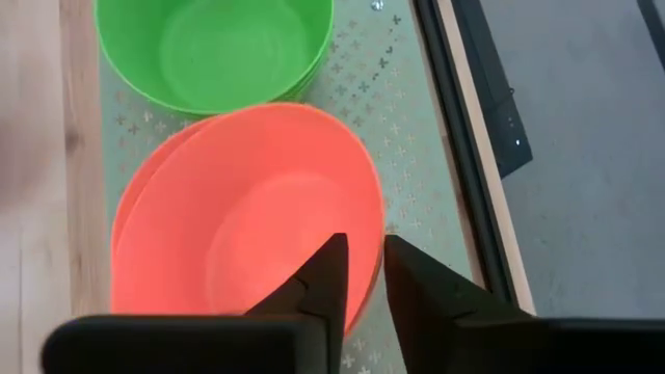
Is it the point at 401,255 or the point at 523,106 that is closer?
the point at 401,255

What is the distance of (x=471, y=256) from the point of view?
351 mm

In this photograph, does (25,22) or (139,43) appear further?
(25,22)

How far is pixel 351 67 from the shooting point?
14.92 inches

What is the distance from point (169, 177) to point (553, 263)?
1.342 meters

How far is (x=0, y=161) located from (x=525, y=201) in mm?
1340

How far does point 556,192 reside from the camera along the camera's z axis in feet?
3.972

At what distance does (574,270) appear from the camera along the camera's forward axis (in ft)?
3.821

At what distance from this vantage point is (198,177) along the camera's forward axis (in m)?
0.160

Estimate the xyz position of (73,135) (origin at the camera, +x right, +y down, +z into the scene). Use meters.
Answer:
(-0.272, -0.056, 0.350)

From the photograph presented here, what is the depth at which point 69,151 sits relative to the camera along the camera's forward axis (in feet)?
1.137

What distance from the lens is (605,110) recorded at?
1281 mm

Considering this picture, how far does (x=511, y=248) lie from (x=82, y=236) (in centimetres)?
43.6

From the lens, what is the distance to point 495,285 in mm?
338

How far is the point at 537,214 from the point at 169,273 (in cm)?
131.3

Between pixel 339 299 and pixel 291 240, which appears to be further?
pixel 291 240

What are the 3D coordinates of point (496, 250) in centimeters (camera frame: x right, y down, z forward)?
(17.0, 6.4, 34.8)

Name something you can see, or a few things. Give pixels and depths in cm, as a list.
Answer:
- top orange bowl (249, 230): 16.6 cm
